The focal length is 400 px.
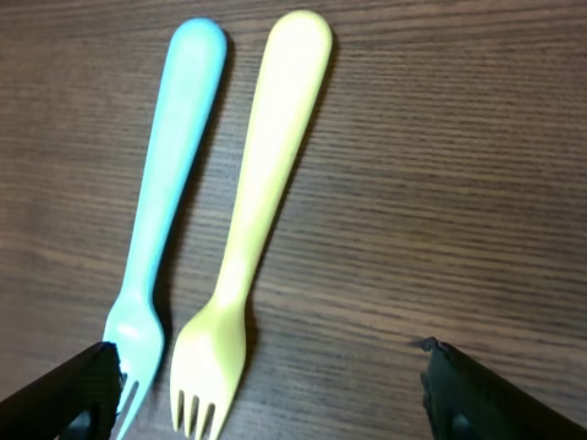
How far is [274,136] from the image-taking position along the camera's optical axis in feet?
0.432

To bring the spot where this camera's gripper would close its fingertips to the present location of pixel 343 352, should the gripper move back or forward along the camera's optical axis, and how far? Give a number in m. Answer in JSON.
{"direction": "forward", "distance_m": 0.044}

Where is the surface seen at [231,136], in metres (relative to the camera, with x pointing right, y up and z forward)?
(-0.023, 0.031, 0.145)

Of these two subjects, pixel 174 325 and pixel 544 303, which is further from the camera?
pixel 174 325

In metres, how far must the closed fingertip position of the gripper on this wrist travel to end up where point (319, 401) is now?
0.057

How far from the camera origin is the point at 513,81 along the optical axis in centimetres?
12.7

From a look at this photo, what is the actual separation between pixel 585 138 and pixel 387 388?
0.329 ft

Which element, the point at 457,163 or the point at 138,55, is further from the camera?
the point at 138,55

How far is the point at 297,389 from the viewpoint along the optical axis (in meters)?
0.142

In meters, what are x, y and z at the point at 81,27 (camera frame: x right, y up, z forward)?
(-0.087, 0.079, 0.158)

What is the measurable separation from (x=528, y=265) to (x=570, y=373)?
0.115 ft

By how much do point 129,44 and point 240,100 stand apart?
0.053 meters

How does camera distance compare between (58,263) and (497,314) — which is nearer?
(497,314)

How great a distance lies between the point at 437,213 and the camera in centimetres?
13.2

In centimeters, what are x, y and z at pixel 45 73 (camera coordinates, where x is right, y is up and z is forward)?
(-10.4, 6.2, 16.1)

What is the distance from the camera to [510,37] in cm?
12.7

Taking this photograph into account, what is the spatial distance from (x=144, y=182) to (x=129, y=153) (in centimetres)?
2.1

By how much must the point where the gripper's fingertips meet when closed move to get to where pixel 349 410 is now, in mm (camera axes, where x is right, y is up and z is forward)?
(25, -32, 44)

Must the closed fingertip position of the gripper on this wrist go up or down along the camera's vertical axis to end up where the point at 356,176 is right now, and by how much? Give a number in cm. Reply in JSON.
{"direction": "up", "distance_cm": 4.9}

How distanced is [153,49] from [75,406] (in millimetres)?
129

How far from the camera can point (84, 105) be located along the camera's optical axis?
158 millimetres

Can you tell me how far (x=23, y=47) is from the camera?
0.163 meters

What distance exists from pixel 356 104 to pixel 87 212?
0.373 ft

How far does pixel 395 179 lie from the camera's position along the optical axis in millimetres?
134

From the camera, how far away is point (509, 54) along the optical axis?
12.7cm
